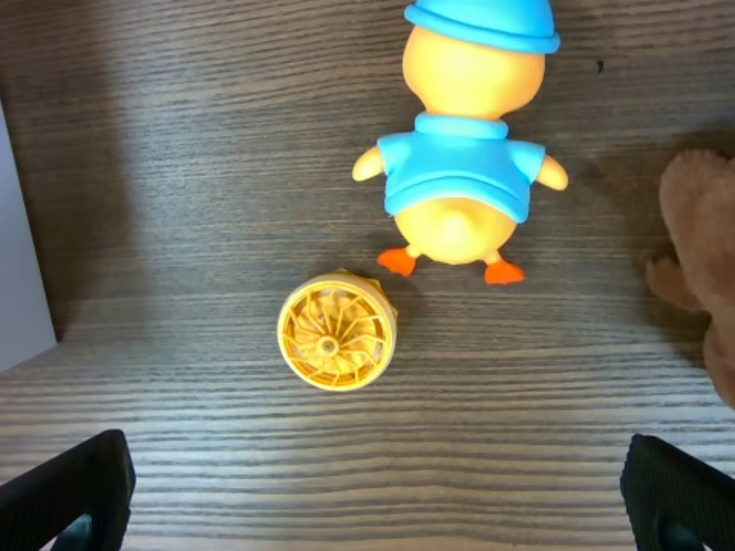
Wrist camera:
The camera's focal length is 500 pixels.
Query: Which direction, left or right, in the image should the yellow toy wheel be carried to place it onto the yellow duck?
Result: right
Query: To approach the yellow duck from the side away from the yellow toy wheel, do I come in from the left or right, in the camera view?
Result: right
Query: Tearing strips off a print of this image starting at its top, which of the yellow toy wheel or the yellow duck is torn away first?
Result: the yellow duck
Query: If the photo is rotated 90 degrees clockwise, which ends up farther left: the yellow duck or the yellow toy wheel?
Result: the yellow toy wheel
